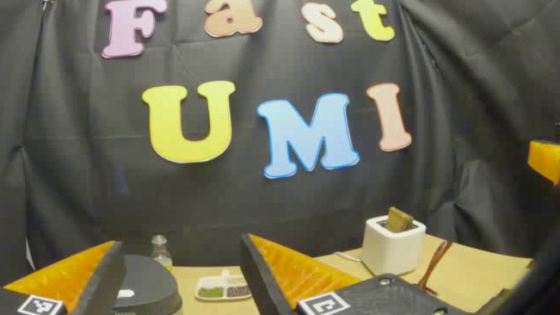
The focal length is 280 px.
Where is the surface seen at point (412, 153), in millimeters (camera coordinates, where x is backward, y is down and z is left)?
(-1203, 15, -636)

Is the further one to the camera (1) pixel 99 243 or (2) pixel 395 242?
(1) pixel 99 243

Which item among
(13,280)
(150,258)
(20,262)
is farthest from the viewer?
(20,262)

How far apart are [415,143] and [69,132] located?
1.514m

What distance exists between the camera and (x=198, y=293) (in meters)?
0.701

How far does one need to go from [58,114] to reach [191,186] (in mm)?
666

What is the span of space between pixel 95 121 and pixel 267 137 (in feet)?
2.285

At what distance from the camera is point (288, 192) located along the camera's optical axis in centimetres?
107.1

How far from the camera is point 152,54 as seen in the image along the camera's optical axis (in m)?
1.001

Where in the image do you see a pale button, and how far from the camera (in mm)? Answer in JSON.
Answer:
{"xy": [126, 293], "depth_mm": 374}

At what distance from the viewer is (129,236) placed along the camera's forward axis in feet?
2.994

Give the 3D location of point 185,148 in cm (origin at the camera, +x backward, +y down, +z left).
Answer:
(-97.5, -3.4, 34.8)

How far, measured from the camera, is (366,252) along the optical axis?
0.907 metres

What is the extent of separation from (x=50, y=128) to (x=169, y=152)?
1.784ft

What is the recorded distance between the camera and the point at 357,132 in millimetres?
1143

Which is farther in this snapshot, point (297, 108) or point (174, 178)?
point (297, 108)

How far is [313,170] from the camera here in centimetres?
109.7

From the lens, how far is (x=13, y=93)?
717 millimetres
